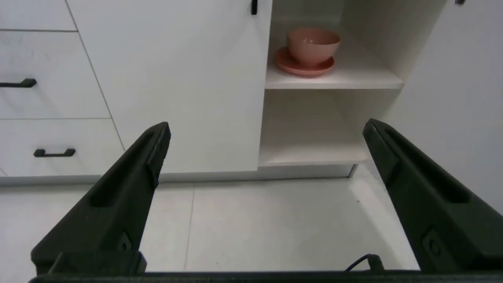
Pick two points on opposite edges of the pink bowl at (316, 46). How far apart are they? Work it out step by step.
True span ~ 12.6 cm
Opposite edges: (288, 46), (338, 46)
Apparent span = 338 - 288 = 50 px
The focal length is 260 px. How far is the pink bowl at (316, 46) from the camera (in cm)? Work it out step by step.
Depth = focal length * true span / apparent span = 260 * 12.6 / 50 = 65.5 cm
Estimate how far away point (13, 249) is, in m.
0.70
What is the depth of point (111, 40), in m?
0.52
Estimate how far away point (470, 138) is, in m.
0.52
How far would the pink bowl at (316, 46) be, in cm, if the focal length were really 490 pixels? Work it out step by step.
Depth = focal length * true span / apparent span = 490 * 12.6 / 50 = 123.5 cm
